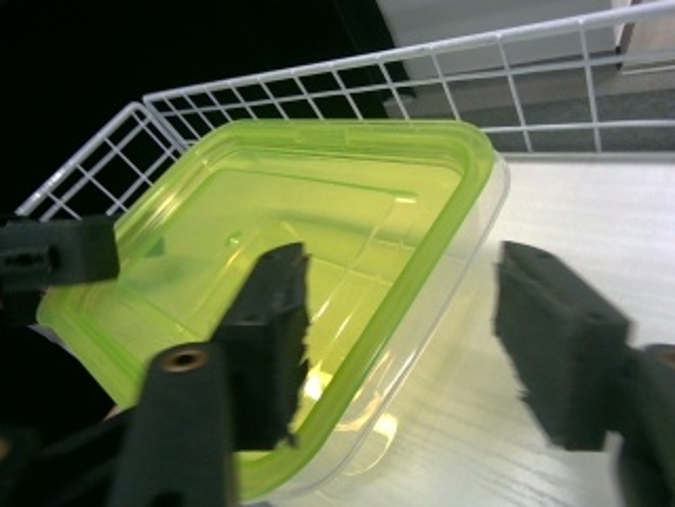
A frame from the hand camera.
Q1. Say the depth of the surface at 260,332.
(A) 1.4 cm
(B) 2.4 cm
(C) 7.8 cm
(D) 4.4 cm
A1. C

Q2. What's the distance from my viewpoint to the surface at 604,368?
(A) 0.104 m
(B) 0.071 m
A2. B

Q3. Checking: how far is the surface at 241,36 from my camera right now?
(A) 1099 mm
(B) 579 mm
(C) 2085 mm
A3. A

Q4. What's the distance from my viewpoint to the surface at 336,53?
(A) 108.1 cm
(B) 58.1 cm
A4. A

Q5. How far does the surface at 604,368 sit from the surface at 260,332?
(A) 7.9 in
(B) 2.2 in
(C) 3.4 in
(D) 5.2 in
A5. B

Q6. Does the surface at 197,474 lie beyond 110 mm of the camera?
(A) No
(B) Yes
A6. A

